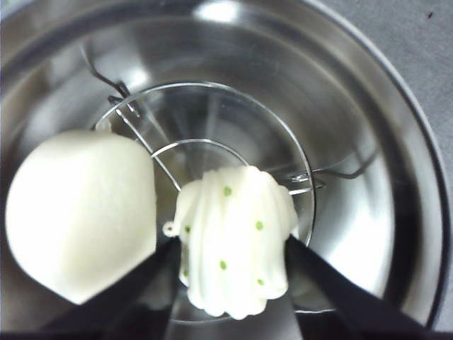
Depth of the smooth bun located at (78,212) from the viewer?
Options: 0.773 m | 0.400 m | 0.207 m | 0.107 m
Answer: 0.107 m
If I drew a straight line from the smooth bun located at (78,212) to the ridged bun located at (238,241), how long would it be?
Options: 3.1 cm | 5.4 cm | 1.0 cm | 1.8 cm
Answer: 5.4 cm
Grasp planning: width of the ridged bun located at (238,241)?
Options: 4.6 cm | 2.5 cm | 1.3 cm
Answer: 4.6 cm
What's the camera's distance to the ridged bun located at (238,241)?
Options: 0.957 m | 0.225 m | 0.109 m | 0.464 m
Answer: 0.109 m
